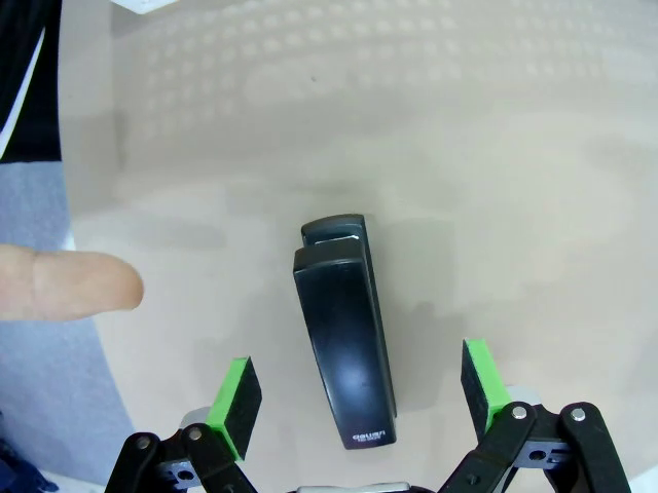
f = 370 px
Q1. At what distance from the camera does the worktop at <464, 155> appear?
a. 183 mm
b. 87 mm
A1. a

Q2. Report the depth value at the black stapler at <343, 339>.
a. 73 mm
b. 144 mm
A2. b

Q3. Give me the depth of pixel <231, 128>.
a. 186 mm
b. 100 mm
c. 53 mm
A3. a

